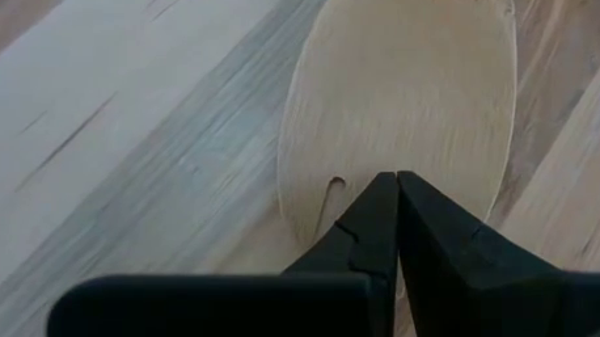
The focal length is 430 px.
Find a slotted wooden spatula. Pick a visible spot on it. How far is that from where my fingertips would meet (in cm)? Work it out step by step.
Where the fingertips would meet: at (397, 192), depth ≈ 11.0 cm
Slotted wooden spatula: at (400, 105), depth ≈ 10.8 cm
Forward = object depth - fingertip depth = 10.8 - 11.0 = -0.2 cm
Right of the fingertips ≈ 0.1 cm
Down from the fingertips ≈ -2.2 cm
Total distance = √(forward² + right² + down²) = √((-0.2)² + 0.1² + (-2.2)²) = 2.2 cm
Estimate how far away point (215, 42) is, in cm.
10.2
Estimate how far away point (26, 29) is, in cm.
9.7
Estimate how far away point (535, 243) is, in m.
0.101
